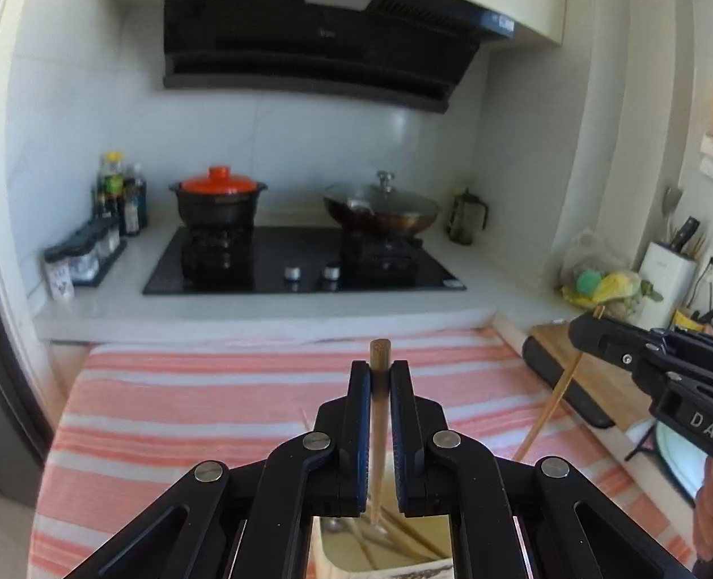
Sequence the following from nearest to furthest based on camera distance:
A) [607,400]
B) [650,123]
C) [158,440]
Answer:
[158,440], [607,400], [650,123]

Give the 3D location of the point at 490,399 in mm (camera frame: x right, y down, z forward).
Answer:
(237, 197, 572)

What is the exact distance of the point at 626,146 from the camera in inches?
28.53

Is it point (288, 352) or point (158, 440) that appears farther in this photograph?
point (288, 352)

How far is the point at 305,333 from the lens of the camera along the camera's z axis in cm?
65.3

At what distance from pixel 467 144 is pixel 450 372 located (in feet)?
2.988

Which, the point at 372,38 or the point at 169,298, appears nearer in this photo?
the point at 169,298

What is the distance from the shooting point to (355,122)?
3.428 ft

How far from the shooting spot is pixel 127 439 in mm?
383

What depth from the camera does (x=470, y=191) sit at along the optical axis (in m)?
1.206

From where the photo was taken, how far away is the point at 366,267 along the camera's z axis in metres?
0.879

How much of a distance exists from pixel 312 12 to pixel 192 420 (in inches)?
36.62

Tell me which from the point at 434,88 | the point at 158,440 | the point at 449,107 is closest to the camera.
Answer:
the point at 158,440

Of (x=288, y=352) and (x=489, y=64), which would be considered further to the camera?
(x=489, y=64)

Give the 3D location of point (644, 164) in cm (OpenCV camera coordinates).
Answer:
(79.4, -34.7, 67.8)

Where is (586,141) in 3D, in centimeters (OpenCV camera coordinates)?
(61.6, -40.0, 73.2)

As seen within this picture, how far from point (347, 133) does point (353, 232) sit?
1.228 feet

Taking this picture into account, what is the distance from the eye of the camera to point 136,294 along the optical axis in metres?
0.618

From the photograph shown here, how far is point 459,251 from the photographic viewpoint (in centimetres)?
111.6

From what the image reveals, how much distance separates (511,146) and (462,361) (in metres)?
0.745

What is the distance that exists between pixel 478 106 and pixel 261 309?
1.057 m

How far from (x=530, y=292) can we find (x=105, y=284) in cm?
106.8

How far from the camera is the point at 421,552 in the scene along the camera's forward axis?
0.310 metres
